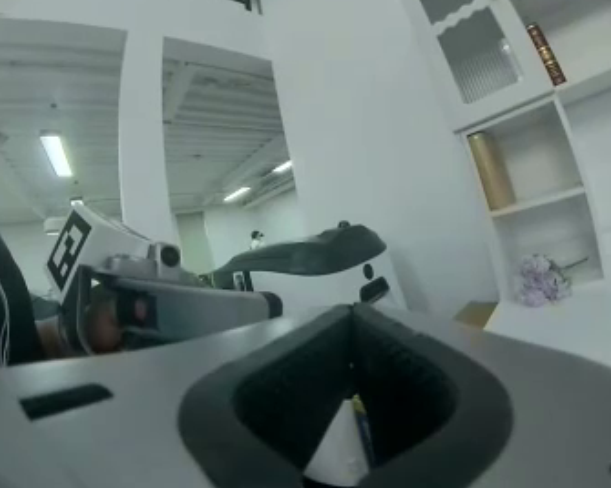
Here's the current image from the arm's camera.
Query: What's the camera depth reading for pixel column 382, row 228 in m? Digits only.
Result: 1.28
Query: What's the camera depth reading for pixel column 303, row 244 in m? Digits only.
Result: 0.90
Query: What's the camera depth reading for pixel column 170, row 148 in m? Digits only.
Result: 3.57
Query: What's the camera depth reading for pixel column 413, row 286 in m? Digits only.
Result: 1.21
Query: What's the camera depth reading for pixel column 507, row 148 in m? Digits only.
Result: 0.74
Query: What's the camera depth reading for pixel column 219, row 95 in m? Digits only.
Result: 2.48
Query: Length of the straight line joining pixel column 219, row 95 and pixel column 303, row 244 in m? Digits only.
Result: 2.32
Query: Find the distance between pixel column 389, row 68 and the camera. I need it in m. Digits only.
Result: 1.03
